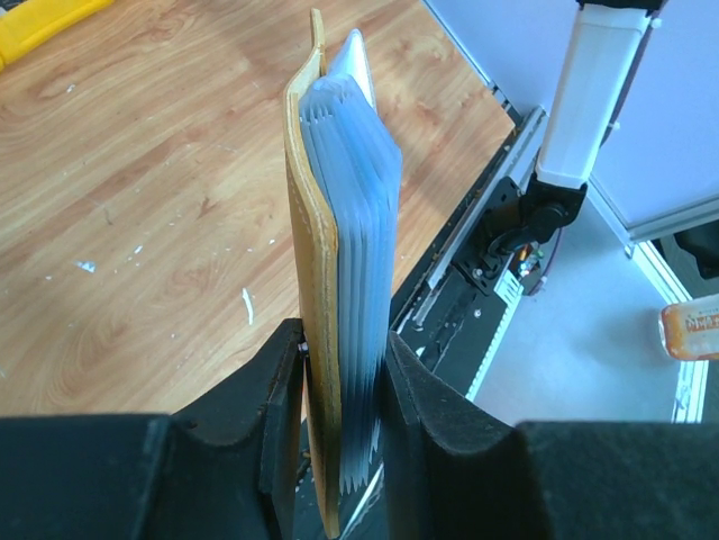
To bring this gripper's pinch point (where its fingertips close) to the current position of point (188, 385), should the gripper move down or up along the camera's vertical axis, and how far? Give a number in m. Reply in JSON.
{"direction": "down", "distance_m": 0.075}

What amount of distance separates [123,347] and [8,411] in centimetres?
8.5

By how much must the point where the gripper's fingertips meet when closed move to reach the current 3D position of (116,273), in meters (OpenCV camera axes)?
(-0.195, -0.017, 0.241)

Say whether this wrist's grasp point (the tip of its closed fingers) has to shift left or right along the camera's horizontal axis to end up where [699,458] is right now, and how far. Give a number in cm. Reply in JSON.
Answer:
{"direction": "right", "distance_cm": 2.7}

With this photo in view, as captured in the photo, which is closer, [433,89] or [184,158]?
[184,158]

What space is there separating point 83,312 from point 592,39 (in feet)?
1.550

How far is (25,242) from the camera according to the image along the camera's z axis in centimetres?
36.0

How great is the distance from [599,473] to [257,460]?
0.045 m

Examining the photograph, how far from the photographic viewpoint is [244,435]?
2.48 inches

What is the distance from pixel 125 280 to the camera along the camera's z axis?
0.392 metres

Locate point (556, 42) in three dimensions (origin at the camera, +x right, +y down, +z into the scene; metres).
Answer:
(0.312, -0.360, 0.773)

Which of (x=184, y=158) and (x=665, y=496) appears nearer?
(x=665, y=496)

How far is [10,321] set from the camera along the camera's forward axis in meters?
0.341

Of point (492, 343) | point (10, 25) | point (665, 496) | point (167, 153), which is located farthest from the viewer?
point (492, 343)

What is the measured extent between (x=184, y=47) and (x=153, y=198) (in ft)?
0.564

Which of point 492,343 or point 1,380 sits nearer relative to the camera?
point 1,380

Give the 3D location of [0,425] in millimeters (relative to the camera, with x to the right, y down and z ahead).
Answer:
(-26, 11, 34)

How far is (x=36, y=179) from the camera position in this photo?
0.376m

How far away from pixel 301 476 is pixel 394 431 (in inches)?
14.67

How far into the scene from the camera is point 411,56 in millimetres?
688

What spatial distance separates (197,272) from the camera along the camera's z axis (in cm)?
42.9

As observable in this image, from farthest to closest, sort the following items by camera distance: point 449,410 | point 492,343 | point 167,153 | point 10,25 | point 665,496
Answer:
point 492,343, point 167,153, point 10,25, point 449,410, point 665,496

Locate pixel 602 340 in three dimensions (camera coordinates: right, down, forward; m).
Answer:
(0.380, 0.110, 0.762)

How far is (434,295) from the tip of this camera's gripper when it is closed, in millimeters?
444

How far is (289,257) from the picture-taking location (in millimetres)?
485

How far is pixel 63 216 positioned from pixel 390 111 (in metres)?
0.406

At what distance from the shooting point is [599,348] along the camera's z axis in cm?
75.1
